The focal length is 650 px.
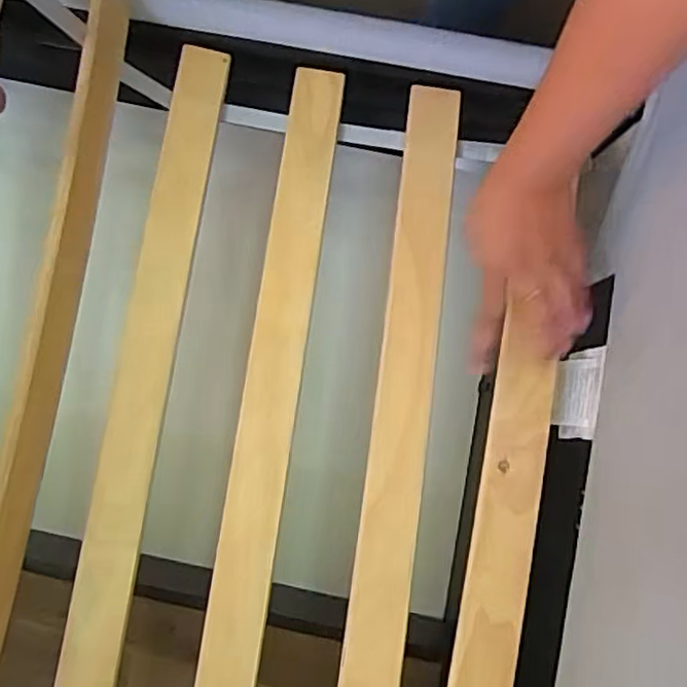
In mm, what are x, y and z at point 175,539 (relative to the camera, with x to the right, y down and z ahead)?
(-216, 245, 804)

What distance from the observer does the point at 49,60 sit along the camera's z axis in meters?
0.644

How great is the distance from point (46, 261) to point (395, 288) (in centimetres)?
30.8

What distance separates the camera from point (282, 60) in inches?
25.32

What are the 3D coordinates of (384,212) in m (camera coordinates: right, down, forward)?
(0.048, -0.175, 0.862)

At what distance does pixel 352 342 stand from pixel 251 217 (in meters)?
0.219

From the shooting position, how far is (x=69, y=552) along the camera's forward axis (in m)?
0.720

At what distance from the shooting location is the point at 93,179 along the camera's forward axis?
54.5cm

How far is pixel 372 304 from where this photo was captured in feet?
2.820

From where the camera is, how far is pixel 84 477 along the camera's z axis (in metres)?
0.763

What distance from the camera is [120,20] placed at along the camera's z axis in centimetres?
57.1

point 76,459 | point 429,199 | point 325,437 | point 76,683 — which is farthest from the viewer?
point 325,437

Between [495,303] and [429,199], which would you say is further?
[429,199]

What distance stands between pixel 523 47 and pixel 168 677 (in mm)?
799

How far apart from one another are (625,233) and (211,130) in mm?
390

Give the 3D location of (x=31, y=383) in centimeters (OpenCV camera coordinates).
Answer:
(-25.0, 3.1, 48.8)

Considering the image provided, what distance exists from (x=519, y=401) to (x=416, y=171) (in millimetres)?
236

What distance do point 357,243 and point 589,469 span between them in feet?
1.347

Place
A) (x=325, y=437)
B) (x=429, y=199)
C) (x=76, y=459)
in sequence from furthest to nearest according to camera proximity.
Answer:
(x=325, y=437), (x=76, y=459), (x=429, y=199)

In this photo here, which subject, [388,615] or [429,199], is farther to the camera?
[429,199]

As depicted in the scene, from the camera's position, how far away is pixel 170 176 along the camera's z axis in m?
0.597

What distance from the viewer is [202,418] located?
838 millimetres

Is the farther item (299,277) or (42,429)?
(299,277)
